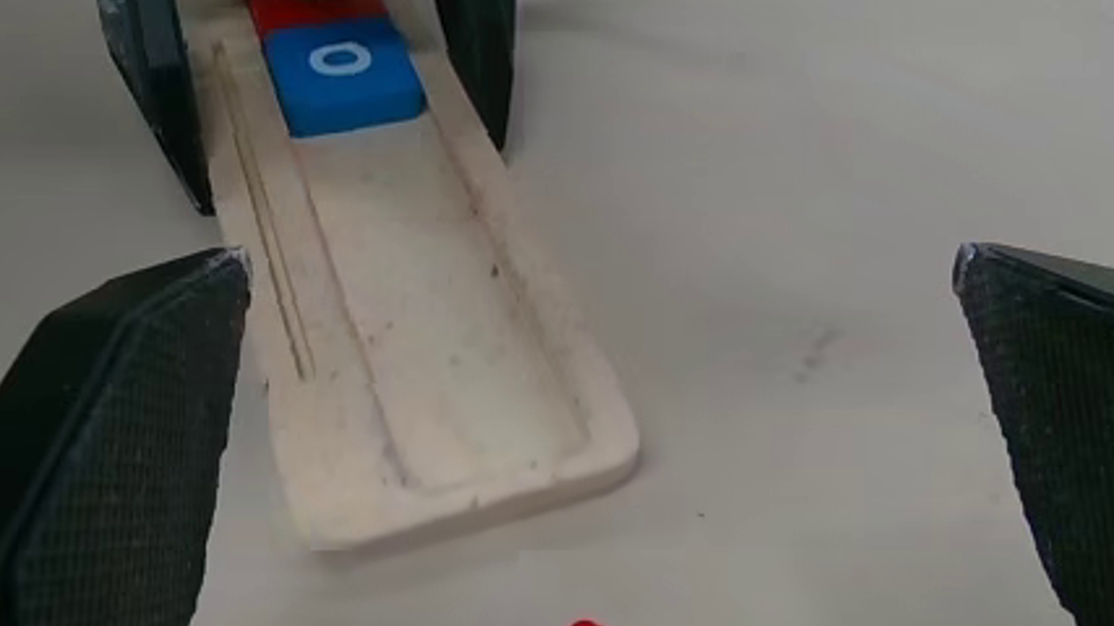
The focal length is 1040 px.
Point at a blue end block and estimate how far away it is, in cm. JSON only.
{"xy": [343, 76], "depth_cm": 22.9}
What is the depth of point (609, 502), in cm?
16.9
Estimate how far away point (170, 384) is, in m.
0.079
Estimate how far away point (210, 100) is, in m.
0.234
